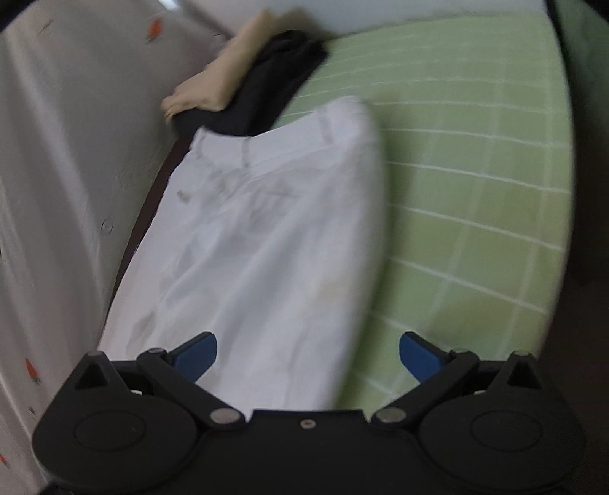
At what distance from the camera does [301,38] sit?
0.367 meters

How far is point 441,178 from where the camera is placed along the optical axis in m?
0.183

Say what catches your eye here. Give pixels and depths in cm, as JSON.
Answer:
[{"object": "white trousers", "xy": [259, 243], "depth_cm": 22.9}, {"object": "beige garment", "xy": [220, 83], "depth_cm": 34.2}, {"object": "folded black garment", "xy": [277, 91], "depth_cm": 36.8}, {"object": "green checked sheet", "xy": [475, 182], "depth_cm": 16.5}]

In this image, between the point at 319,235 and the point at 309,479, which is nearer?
the point at 309,479

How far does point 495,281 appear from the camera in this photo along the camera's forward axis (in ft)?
0.449

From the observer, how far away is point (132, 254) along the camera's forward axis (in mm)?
551

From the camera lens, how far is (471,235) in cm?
15.6

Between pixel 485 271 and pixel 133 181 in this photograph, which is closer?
pixel 485 271

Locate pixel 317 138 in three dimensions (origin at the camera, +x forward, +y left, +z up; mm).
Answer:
(253, -7, 119)

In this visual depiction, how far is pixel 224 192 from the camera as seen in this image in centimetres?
31.2

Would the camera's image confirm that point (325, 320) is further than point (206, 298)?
No

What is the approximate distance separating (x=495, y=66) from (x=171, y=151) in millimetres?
609

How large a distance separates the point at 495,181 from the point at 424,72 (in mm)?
167

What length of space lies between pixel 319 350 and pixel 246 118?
1.088 feet

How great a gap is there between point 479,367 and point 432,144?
0.183 metres

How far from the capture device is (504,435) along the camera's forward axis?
0.041 meters

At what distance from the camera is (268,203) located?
228mm

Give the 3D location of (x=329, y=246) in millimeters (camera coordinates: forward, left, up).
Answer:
(183, -13, 11)
